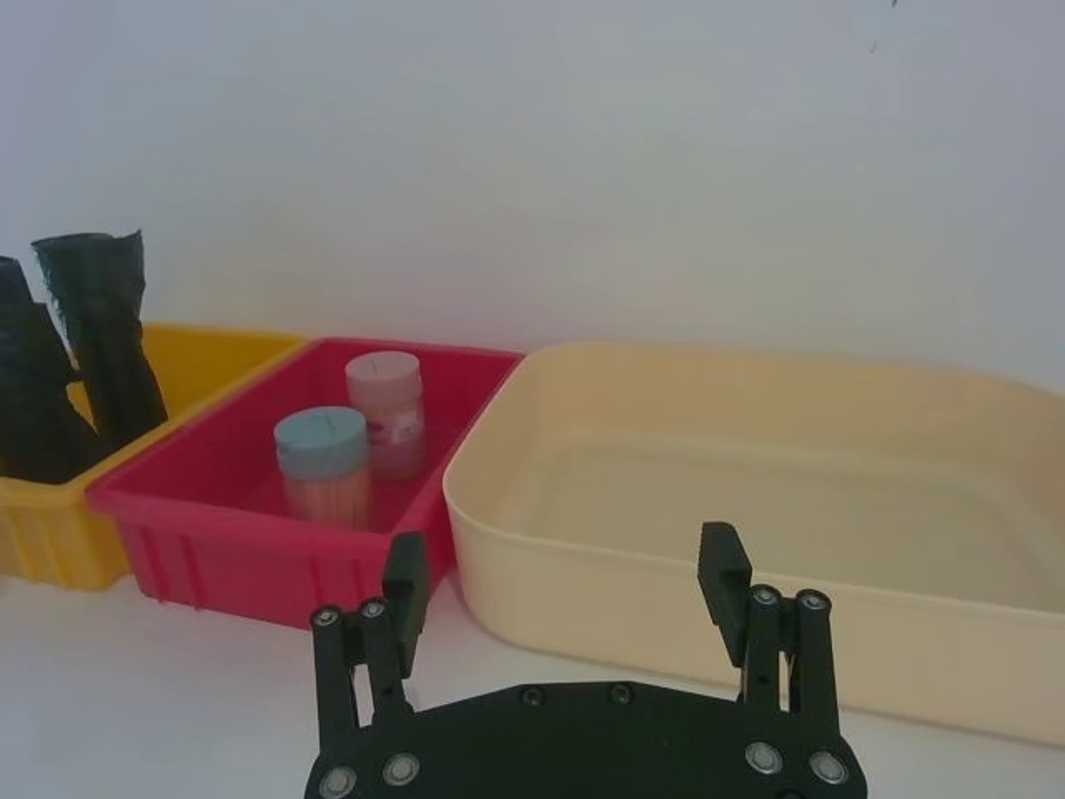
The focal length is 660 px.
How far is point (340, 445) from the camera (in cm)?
34.8
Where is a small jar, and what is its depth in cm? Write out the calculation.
Pixel: (323, 448)
Edges: (280, 470), (368, 465)
Size in pixels = √((368 - 280)² + (470 - 465)²) = 88 px
Real size ≈ 4.6 cm
Depth = focal length × real size / size in pixels = 660 × 4.6 / 88 = 34.5 cm
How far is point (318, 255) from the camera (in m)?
0.557
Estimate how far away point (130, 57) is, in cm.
52.6
